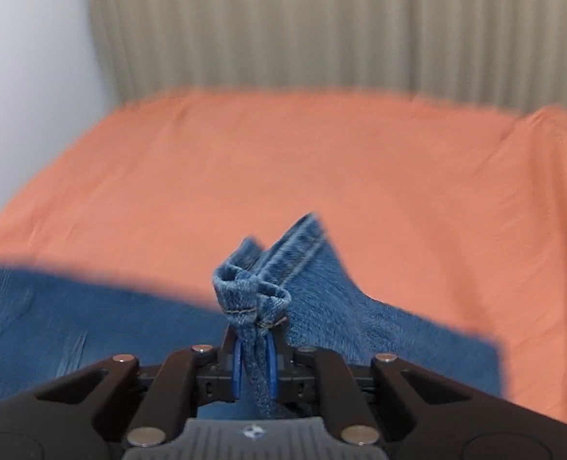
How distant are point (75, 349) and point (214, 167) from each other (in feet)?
1.334

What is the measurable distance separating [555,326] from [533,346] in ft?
0.161

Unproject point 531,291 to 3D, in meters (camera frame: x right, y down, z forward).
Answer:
(0.319, 0.073, 0.378)

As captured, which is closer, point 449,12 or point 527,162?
point 527,162

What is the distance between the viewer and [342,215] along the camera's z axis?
20.85 inches

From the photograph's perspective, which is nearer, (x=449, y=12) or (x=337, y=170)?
(x=337, y=170)

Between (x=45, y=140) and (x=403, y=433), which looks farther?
(x=45, y=140)

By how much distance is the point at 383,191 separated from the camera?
22.36 inches

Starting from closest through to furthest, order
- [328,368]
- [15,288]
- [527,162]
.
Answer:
[328,368]
[15,288]
[527,162]

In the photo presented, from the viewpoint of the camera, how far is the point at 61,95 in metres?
1.227

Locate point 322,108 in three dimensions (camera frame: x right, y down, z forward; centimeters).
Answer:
(9.3, -28.6, 81.4)

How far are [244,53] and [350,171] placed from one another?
3.275 feet

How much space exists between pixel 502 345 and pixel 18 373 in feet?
1.799

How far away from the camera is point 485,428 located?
0.174 ft

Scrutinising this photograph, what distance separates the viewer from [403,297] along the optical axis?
0.411 metres

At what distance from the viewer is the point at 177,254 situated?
1.561 ft

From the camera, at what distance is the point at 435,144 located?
2.165 feet

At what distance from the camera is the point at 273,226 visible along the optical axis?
0.513 m

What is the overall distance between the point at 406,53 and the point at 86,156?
3.902 ft

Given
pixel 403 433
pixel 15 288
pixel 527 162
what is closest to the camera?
pixel 403 433

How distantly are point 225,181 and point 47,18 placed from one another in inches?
48.61

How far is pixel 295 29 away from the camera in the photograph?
125.9 centimetres

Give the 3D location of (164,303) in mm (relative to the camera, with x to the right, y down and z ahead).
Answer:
(-142, 88, 410)
